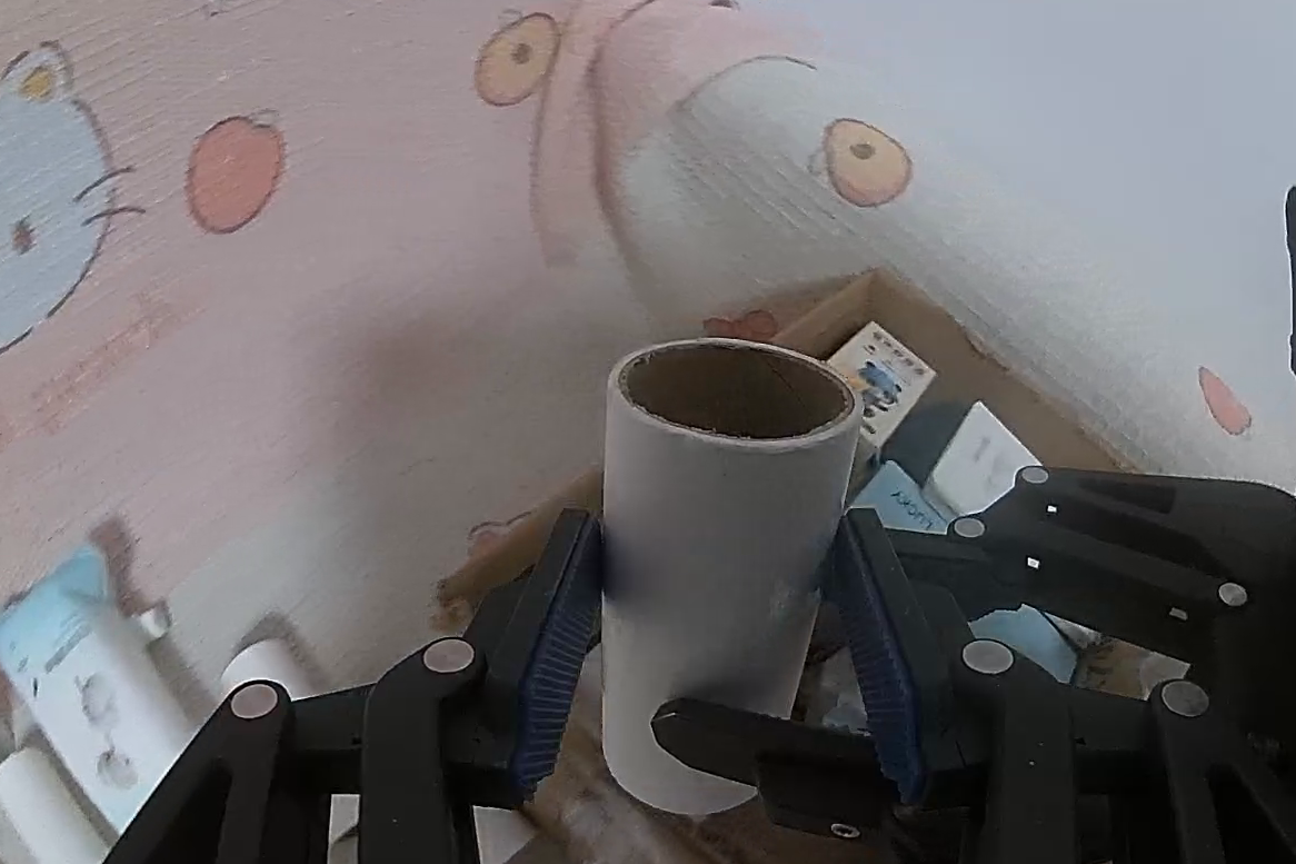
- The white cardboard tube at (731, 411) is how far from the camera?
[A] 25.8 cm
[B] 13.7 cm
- [B] 13.7 cm
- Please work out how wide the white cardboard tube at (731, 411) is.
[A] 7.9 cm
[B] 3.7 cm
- [B] 3.7 cm
